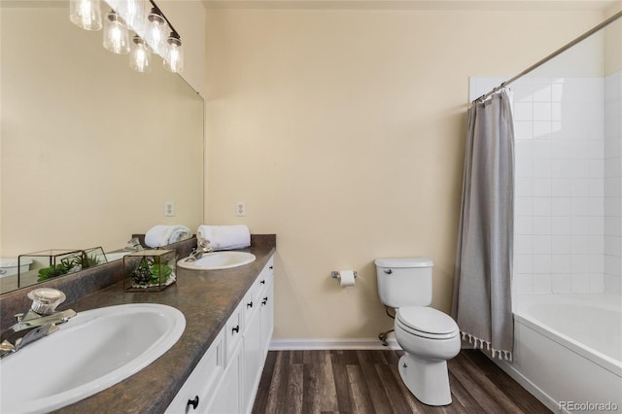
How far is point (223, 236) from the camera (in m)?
1.644
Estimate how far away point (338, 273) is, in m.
1.817
